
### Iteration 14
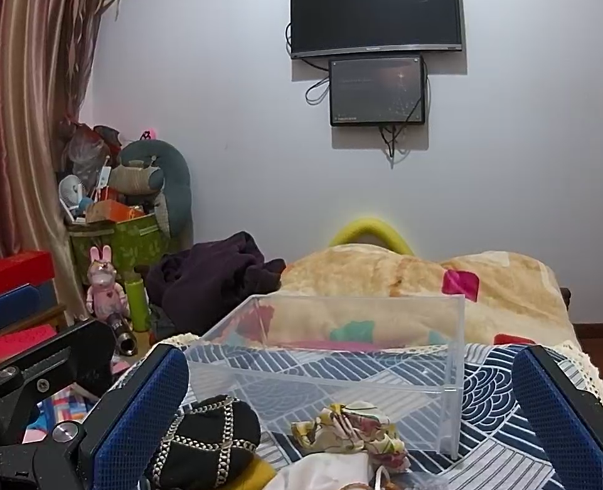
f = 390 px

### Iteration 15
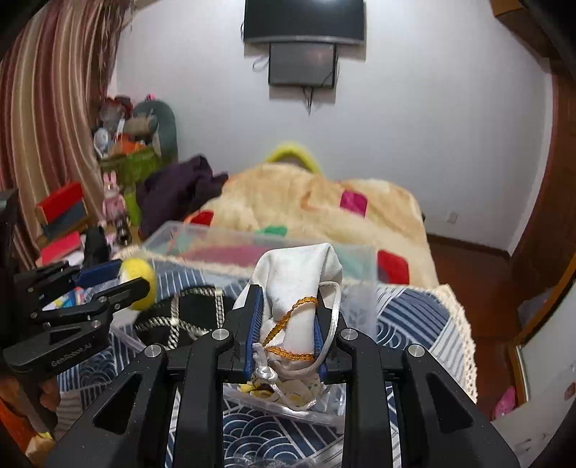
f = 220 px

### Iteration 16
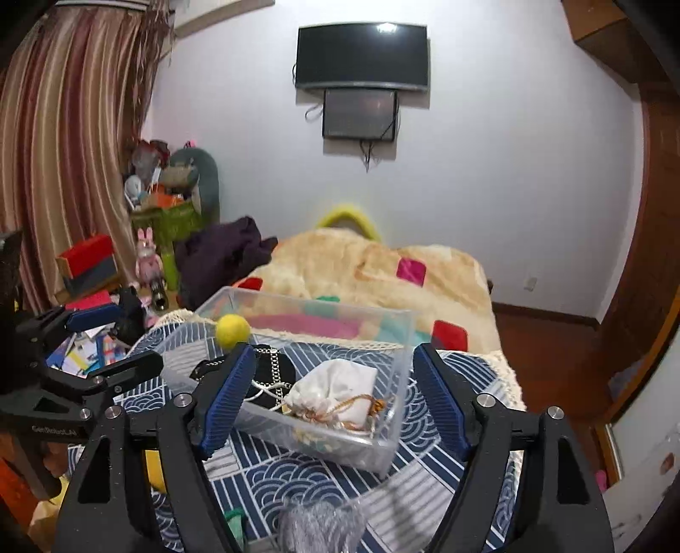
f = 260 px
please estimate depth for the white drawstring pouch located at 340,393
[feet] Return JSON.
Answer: {"estimate_ft": 0.7}
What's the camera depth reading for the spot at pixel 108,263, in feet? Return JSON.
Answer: {"estimate_ft": 2.8}
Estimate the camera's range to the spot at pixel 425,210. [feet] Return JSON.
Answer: {"estimate_ft": 4.6}
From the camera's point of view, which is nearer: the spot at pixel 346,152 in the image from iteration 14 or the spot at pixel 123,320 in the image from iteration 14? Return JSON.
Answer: {"estimate": "spot at pixel 123,320 in the image from iteration 14"}
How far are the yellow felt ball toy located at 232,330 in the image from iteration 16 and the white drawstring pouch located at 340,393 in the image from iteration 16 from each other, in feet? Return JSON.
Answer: {"estimate_ft": 0.6}
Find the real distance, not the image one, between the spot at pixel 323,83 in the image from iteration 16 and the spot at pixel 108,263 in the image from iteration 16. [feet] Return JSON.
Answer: {"estimate_ft": 4.6}
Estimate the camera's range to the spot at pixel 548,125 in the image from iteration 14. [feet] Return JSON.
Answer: {"estimate_ft": 4.3}
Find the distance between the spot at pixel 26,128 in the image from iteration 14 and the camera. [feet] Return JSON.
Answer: {"estimate_ft": 4.9}
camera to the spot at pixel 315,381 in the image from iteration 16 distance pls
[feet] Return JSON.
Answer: {"estimate_ft": 0.8}
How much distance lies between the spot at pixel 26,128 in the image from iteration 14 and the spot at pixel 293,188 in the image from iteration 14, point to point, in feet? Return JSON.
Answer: {"estimate_ft": 4.6}
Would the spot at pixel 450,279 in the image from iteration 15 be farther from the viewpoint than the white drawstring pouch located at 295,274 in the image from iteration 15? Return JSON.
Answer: {"estimate": true}
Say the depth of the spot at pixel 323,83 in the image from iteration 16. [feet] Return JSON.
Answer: {"estimate_ft": 3.7}
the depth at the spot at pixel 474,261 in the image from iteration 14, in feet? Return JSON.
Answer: {"estimate_ft": 2.8}
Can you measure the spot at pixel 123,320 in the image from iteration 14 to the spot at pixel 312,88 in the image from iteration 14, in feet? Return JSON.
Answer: {"estimate_ft": 4.0}
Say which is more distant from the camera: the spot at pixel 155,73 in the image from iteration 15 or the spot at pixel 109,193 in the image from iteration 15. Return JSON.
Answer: {"estimate": "spot at pixel 155,73 in the image from iteration 15"}
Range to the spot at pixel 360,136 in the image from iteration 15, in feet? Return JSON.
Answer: {"estimate_ft": 4.1}
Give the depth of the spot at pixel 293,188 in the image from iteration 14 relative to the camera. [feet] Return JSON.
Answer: {"estimate_ft": 5.8}
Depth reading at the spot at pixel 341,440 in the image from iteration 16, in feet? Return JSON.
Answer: {"estimate_ft": 0.5}
